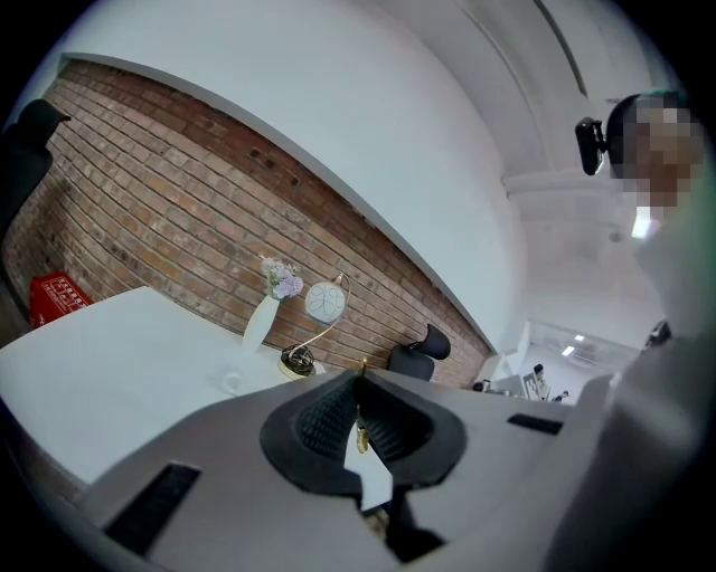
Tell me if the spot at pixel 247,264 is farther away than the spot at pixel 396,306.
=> No
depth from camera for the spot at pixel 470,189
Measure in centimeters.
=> I'd say 93.4 centimetres.
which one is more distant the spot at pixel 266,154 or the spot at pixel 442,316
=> It would be the spot at pixel 442,316.
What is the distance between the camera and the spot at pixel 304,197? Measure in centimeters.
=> 61.6 centimetres or so.
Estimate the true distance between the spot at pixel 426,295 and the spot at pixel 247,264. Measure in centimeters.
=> Best guess: 101.0 centimetres.
